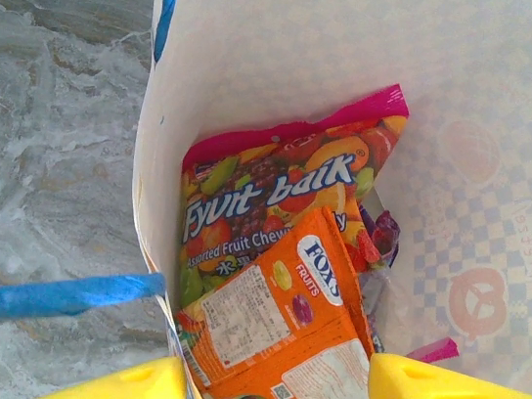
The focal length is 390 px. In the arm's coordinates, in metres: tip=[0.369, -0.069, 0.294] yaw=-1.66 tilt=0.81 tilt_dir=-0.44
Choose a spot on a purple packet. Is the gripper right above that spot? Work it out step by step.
Purple packet: at (382, 236)
Going straight down, the gripper lands at: (169, 358)
Gap right in the image: about 0.163 m
Gap up in the image: about 0.102 m
Image right, in the arm's axes = (cos(yaw), sin(yaw)) = (cos(-1.66), sin(-1.66)) = (-0.089, -0.996)
Image up, in the arm's axes = (-sin(yaw), cos(yaw)) = (0.996, -0.089)
Move = gap right * image right + gap up * image up = 0.163 * (-0.089, -0.996) + 0.102 * (0.996, -0.089) = (0.087, -0.171) m
New position = tip + move = (0.369, -0.069) + (0.087, -0.171) = (0.456, -0.240) m
Distance to move = sqrt(0.087^2 + (-0.171)^2) = 0.192 m
Lined up (within 0.02 m)? 0.192 >= 0.02, so no
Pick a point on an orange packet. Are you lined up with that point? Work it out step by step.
Orange packet: at (280, 329)
Going straight down, the gripper lands at: (169, 358)
Gap right in the image: about 0.050 m
Gap up in the image: about 0.020 m
Image right, in the arm's axes = (cos(yaw), sin(yaw)) = (cos(-1.66), sin(-1.66)) = (-0.089, -0.996)
Image up, in the arm's axes = (-sin(yaw), cos(yaw)) = (0.996, -0.089)
Move = gap right * image right + gap up * image up = 0.050 * (-0.089, -0.996) + 0.020 * (0.996, -0.089) = (0.015, -0.052) m
New position = tip + move = (0.369, -0.069) + (0.015, -0.052) = (0.384, -0.121) m
Distance to move = sqrt(0.015^2 + (-0.052)^2) = 0.054 m
Lined up (within 0.02 m)? 0.054 >= 0.02, so no
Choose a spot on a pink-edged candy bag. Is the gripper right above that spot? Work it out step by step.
Pink-edged candy bag: at (265, 192)
Going straight down, the gripper lands at: (169, 358)
Gap right in the image: about 0.047 m
Gap up in the image: about 0.117 m
Image right, in the arm's axes = (cos(yaw), sin(yaw)) = (cos(-1.66), sin(-1.66)) = (-0.089, -0.996)
Image up, in the arm's axes = (-sin(yaw), cos(yaw)) = (0.996, -0.089)
Move = gap right * image right + gap up * image up = 0.047 * (-0.089, -0.996) + 0.117 * (0.996, -0.089) = (0.112, -0.057) m
New position = tip + move = (0.369, -0.069) + (0.112, -0.057) = (0.481, -0.126) m
Distance to move = sqrt(0.112^2 + (-0.057)^2) = 0.126 m
Lined up (within 0.02 m)? 0.126 >= 0.02, so no
